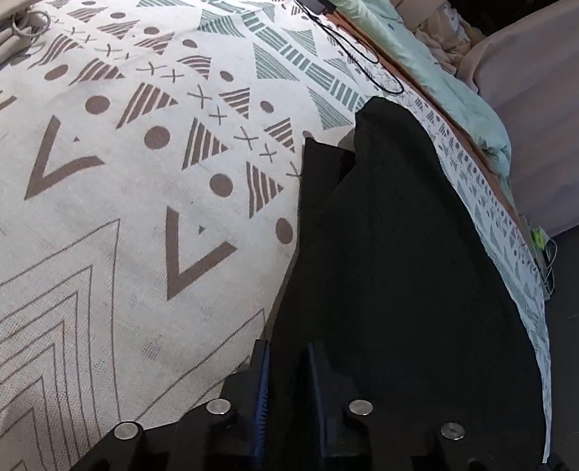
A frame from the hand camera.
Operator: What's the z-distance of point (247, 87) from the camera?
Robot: 0.238 m
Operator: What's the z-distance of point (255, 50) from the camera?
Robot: 0.282 m
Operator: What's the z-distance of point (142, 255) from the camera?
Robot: 0.115 m
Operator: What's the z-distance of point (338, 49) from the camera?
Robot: 0.449 m
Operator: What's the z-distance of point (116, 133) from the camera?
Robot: 0.131 m
